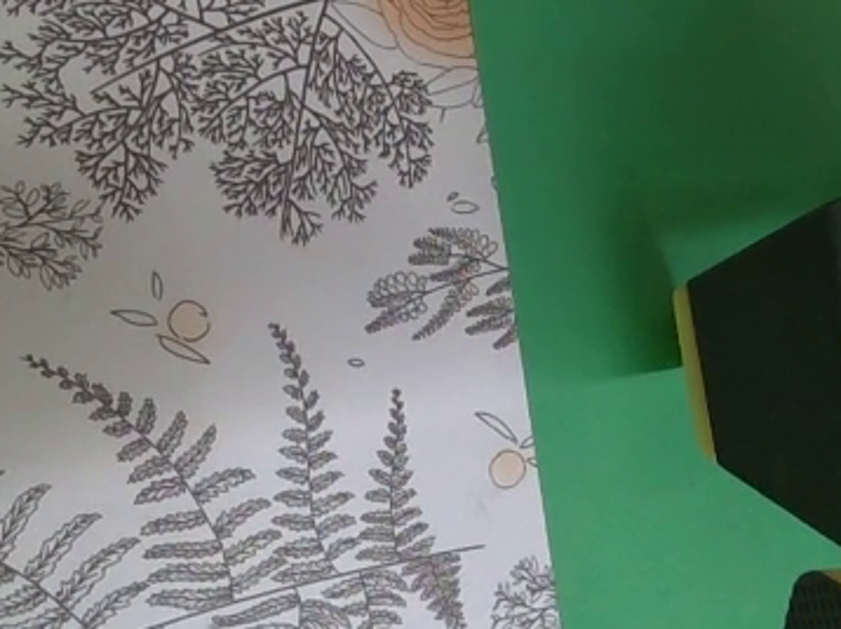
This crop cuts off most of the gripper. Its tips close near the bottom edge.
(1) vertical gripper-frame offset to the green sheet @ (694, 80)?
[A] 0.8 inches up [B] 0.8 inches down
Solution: A
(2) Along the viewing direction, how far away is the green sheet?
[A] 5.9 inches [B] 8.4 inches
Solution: B
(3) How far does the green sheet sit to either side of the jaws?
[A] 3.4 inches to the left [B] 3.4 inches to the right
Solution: B
